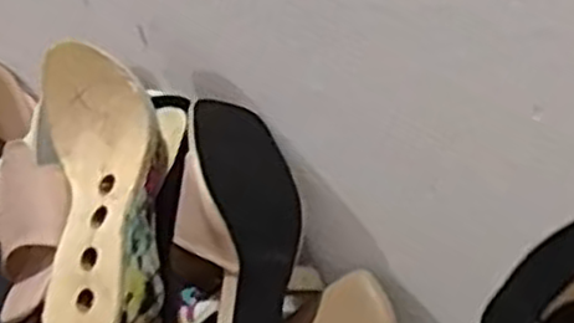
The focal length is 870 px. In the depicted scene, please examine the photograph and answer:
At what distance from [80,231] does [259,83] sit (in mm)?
178

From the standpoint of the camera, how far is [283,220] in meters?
0.649

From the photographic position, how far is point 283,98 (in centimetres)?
65.8

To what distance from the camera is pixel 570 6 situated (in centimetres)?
47.0

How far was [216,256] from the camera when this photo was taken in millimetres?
620

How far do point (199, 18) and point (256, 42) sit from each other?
0.186 feet

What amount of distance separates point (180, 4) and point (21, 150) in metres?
0.169

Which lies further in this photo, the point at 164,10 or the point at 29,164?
the point at 164,10

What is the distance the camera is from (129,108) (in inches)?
24.49

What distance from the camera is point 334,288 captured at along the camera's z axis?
67.9 cm

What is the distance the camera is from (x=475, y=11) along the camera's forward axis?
508 millimetres

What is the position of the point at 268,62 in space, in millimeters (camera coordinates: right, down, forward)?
(-14, -74, 651)

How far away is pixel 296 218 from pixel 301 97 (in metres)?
0.090

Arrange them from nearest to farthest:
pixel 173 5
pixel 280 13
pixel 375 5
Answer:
pixel 375 5
pixel 280 13
pixel 173 5

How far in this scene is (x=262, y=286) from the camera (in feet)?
2.090

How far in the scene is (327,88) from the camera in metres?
0.622

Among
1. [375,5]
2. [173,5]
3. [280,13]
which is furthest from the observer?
[173,5]

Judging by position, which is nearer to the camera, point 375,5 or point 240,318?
point 375,5

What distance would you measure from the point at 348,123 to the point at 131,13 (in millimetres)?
224

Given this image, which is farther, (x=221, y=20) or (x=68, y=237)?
(x=221, y=20)

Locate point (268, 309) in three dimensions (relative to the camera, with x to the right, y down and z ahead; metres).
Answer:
(-0.013, 0.109, 0.645)

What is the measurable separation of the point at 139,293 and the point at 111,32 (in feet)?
0.943

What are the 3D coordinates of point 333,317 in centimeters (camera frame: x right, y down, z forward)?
(3.5, 11.8, 66.5)
